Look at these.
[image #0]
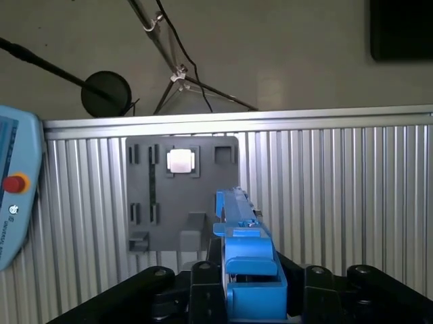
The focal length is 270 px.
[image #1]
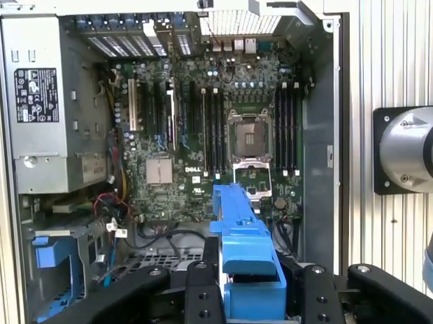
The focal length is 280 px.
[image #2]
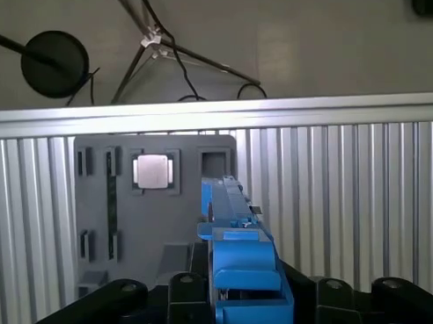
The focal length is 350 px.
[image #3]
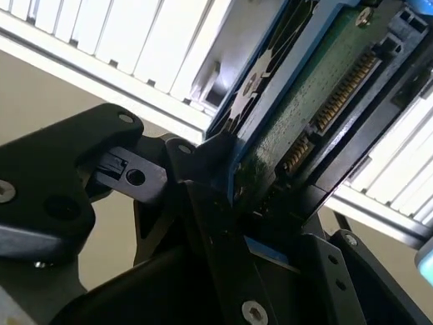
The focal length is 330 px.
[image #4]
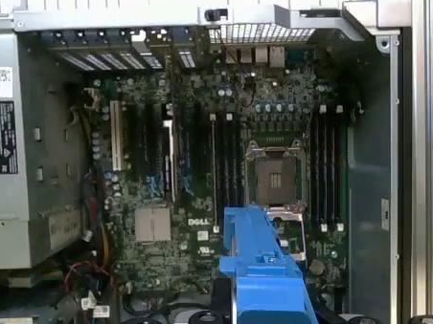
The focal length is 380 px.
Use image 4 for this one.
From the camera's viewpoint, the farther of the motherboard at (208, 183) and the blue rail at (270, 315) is the motherboard.
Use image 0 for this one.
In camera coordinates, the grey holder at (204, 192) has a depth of 19.5 in.
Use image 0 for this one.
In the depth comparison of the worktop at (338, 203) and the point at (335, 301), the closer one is the point at (335, 301).
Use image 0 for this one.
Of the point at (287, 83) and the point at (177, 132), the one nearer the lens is the point at (177, 132).
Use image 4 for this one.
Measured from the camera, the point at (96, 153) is 19.0 in away.
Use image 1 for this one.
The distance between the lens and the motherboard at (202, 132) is 19.0 in.
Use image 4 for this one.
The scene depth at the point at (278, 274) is 5.0 in.
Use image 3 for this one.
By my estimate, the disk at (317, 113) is 3.9 in from the camera.
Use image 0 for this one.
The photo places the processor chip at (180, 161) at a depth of 19.1 in.
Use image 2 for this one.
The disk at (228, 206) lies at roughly 6.6 in from the camera.
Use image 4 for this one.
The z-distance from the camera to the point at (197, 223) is 19.3 in.
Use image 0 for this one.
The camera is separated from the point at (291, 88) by 51.1 in.
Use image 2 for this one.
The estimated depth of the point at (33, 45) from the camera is 45.4 in.
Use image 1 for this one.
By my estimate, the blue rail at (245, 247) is 4.5 in from the camera.
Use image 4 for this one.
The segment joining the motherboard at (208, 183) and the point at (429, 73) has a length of 12.9 in.
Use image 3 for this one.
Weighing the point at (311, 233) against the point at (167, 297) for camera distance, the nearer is the point at (167, 297).
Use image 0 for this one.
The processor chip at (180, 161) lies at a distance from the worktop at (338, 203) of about 12.2 in.
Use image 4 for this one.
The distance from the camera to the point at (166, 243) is 19.4 in.
